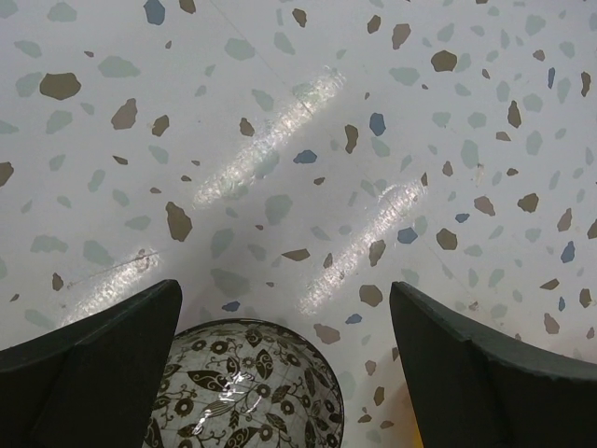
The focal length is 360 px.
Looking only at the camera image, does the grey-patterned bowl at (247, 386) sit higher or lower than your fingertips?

lower

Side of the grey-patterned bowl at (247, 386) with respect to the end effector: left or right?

left

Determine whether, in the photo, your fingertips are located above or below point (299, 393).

above

